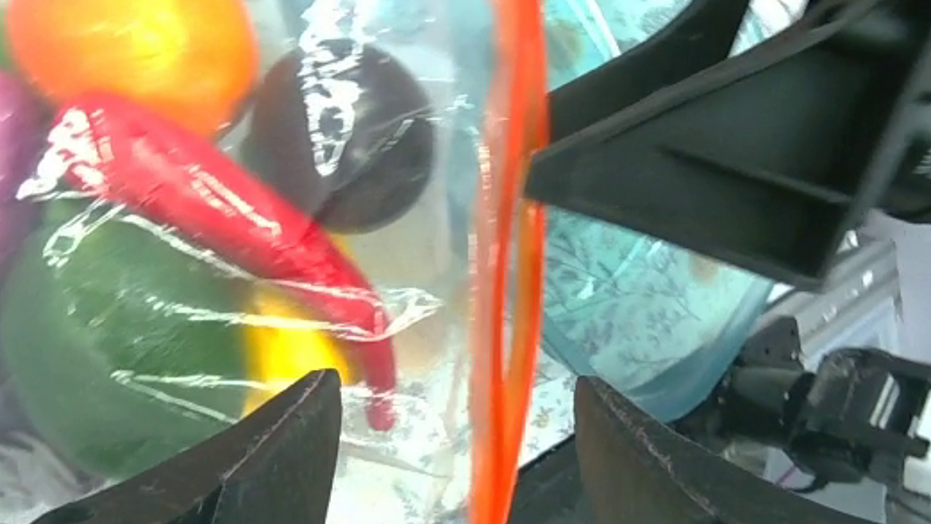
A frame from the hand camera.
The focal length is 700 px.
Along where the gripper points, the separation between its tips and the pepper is 76 mm.
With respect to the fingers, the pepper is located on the left.
